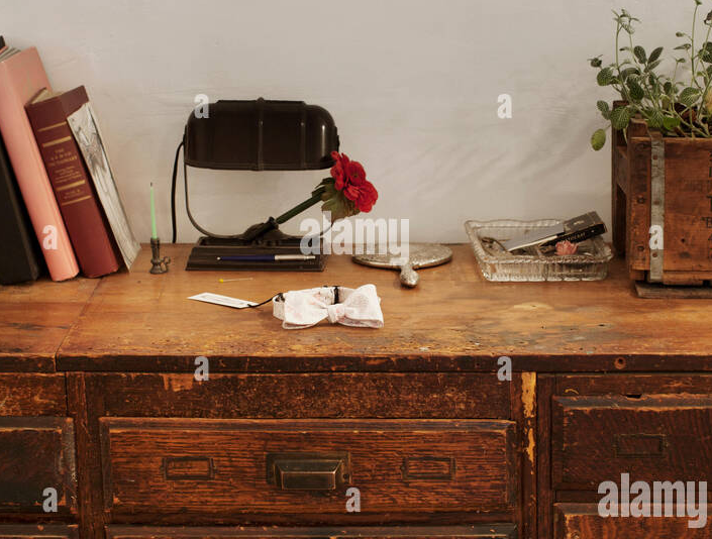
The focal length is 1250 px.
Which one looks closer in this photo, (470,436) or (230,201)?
(470,436)

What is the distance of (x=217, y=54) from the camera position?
228 centimetres

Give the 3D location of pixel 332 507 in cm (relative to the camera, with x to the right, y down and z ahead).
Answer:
(-3, 35, 183)

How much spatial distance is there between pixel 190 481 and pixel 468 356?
444mm

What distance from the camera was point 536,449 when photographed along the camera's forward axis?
5.97 feet

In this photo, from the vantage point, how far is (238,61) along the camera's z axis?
2.29 meters

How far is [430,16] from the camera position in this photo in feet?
7.40

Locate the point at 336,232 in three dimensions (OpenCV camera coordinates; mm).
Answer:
(-36, -70, 2380)

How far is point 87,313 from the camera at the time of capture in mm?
1976

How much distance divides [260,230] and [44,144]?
42 cm

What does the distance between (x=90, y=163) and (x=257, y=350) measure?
54cm

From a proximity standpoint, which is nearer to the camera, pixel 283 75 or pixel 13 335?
pixel 13 335

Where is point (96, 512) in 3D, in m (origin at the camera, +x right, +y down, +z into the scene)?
(-0.38, 0.36, 1.84)

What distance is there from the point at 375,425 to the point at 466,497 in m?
0.17

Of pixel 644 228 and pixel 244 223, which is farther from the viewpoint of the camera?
pixel 244 223

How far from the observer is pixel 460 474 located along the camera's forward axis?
182 cm

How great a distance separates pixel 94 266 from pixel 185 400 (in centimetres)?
44

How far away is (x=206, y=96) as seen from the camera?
7.55 feet

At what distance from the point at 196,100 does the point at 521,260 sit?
67 cm

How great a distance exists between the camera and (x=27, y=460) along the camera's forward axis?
71.6 inches

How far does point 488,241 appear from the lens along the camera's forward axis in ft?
7.42
